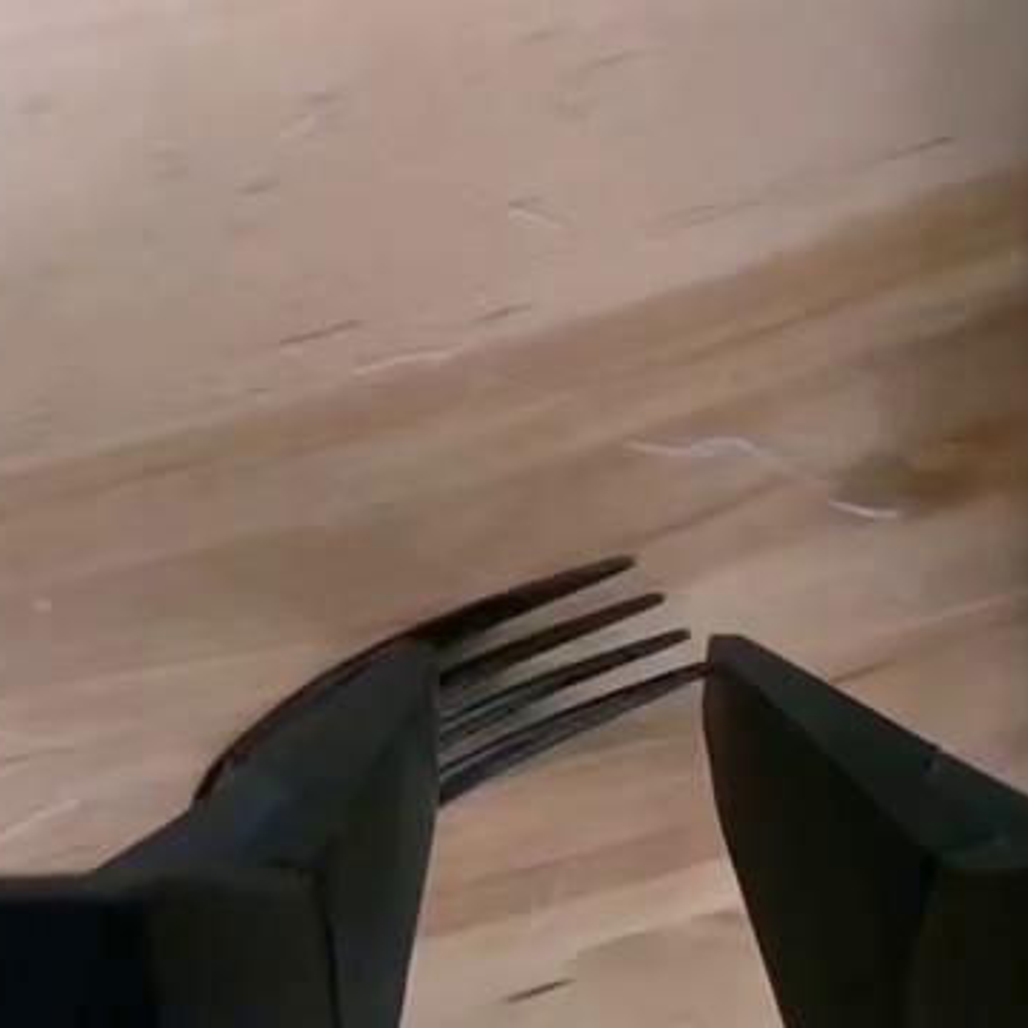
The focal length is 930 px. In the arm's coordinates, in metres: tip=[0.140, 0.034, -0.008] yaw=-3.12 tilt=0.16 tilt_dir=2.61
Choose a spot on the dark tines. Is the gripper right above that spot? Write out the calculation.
Dark tines: at (555, 635)
Going straight down, the gripper lands at: (557, 634)
Gap right in the picture ≈ 0.000 m
Gap up in the picture ≈ 0.000 m
Picture right, in the arm's axes = (cos(yaw), sin(yaw)) = (cos(-3.12), sin(-3.12)) = (-1.000, -0.022)
Picture up, in the arm's axes = (-sin(yaw), cos(yaw)) = (0.022, -1.000)
Move = gap right × picture right + gap up × picture up = 0.000 × (-1.000, -0.022) + 0.000 × (0.022, -1.000) = (0.000, 0.000) m
Goal = tip + move = (0.140, 0.034) + (0.000, 0.000) = (0.140, 0.034) m
Length of the move = √(0.000² + 0.000²) = 0.000 m
Lined up (within 0.02 m)? 0.000 < 0.02, so yes
